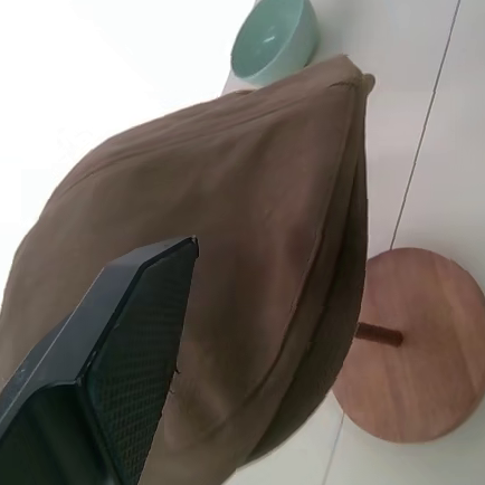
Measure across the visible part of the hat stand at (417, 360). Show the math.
True size: about 13.4 cm
Endpoints: (395, 441), (446, 258)
Size in pixels = sqrt((446 - 395)^2 + (441 - 258)^2) = 190 px
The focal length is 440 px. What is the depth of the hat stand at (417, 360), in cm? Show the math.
Depth = focal length * true size / size in pixels = 440 * 13.4 / 190 = 31.0 cm
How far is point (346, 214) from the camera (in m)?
0.119
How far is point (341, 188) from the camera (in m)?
0.119
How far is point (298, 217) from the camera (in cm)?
12.1
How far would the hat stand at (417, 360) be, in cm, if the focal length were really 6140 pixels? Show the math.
Depth = focal length * true size / size in pixels = 6140 * 13.4 / 190 = 433.0 cm
